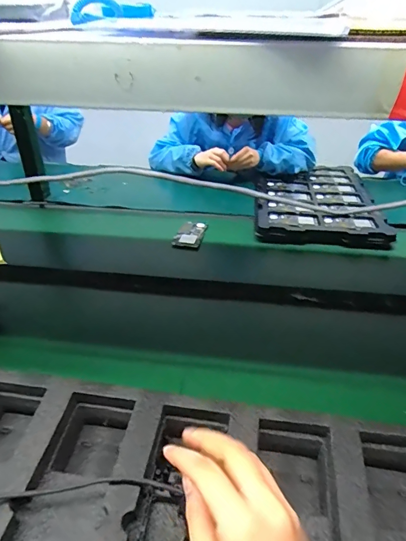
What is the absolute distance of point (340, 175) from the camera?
132.1 cm

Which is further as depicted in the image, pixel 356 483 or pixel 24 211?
pixel 24 211

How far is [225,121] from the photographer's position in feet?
4.262

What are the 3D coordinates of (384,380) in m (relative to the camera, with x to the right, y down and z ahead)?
(0.281, 0.171, 0.618)

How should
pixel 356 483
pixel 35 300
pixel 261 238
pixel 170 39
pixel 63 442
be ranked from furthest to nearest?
pixel 261 238
pixel 35 300
pixel 63 442
pixel 356 483
pixel 170 39

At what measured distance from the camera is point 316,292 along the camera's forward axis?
800 millimetres

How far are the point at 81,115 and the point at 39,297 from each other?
3.169 ft

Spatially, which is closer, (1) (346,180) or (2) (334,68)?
(2) (334,68)

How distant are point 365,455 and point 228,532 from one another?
0.950 feet

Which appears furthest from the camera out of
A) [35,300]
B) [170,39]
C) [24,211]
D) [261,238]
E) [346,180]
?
[346,180]

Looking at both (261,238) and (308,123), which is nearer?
(261,238)

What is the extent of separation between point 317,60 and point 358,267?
788 mm

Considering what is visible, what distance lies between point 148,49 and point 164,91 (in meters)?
0.033

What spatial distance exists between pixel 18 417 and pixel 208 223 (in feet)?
2.143

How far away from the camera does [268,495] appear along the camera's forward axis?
0.245 m

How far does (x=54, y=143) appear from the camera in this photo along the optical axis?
1555mm

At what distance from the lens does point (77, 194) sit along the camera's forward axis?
1.246m

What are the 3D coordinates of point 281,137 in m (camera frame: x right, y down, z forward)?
(0.262, -0.445, 1.336)

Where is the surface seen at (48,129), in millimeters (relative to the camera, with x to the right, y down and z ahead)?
(-591, -537, 1527)

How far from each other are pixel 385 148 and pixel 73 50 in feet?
4.083

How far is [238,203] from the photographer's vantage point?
1435 mm

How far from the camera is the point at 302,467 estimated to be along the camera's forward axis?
503 mm

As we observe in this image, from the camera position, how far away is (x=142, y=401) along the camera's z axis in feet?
1.597
